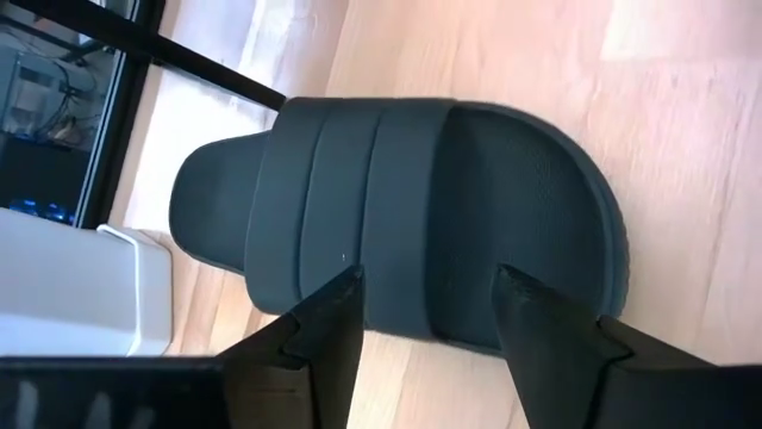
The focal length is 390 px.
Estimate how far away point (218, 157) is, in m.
0.221
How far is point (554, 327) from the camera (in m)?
0.069
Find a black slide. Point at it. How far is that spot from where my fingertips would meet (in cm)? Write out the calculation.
Where the fingertips would meet: at (420, 286), depth: about 11.0 cm
Black slide: at (424, 190), depth: about 12.2 cm
Forward = object depth - fingertip depth = 12.2 - 11.0 = 1.2 cm
Right of the fingertips: about 0.3 cm
Down from the fingertips: about -2.8 cm
Distance = sqrt(forward^2 + right^2 + down^2) = sqrt(1.2^2 + 0.3^2 + (-2.8)^2) = 3.1 cm
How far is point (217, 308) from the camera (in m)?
0.250
